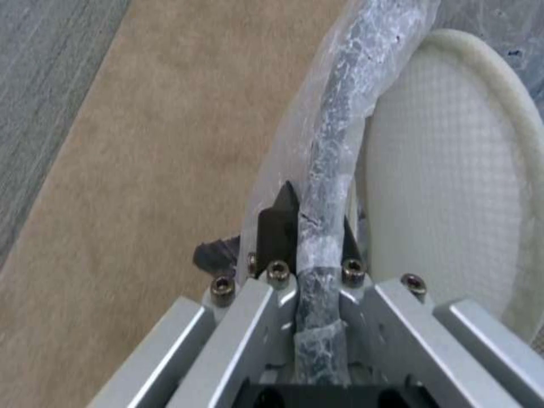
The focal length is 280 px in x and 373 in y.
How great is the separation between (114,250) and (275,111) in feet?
1.15

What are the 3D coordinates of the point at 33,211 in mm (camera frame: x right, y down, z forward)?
(-393, 6, 446)

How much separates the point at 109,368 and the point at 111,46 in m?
0.50

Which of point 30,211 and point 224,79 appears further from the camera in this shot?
point 224,79

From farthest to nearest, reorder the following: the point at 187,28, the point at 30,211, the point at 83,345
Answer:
the point at 187,28
the point at 30,211
the point at 83,345

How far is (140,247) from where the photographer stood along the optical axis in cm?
44.0

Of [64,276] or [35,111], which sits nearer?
[64,276]

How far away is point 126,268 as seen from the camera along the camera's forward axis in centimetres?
42.6

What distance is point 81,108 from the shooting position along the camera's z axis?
1.738 feet

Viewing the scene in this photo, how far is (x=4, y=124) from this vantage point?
0.51 metres

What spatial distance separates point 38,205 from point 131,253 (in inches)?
6.88

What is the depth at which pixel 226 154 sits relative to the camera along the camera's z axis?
0.52 meters

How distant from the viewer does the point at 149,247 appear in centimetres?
44.1

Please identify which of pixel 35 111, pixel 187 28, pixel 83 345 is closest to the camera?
pixel 83 345

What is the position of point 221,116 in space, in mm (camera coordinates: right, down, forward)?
(-103, -135, 549)

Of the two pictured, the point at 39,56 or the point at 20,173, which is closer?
the point at 20,173

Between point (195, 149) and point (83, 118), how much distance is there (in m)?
0.22

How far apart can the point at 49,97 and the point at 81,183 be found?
0.19 m

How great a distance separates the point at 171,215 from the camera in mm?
464

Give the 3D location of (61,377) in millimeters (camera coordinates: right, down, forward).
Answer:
(-285, 172, 367)

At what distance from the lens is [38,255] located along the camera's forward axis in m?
0.42

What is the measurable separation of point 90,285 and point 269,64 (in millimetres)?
467

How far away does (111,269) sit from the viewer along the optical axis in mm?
423
